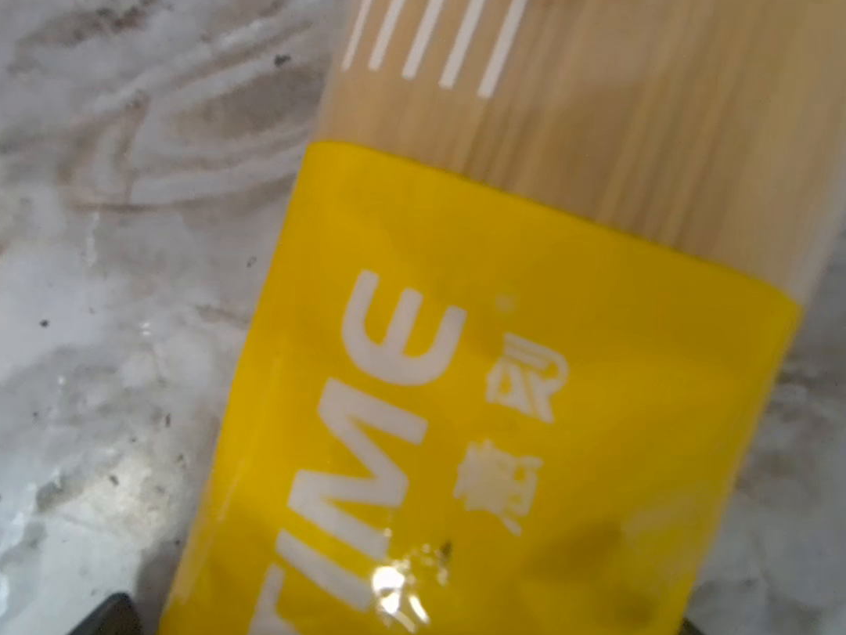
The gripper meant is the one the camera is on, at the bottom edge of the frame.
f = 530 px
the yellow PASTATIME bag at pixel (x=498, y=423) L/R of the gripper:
right
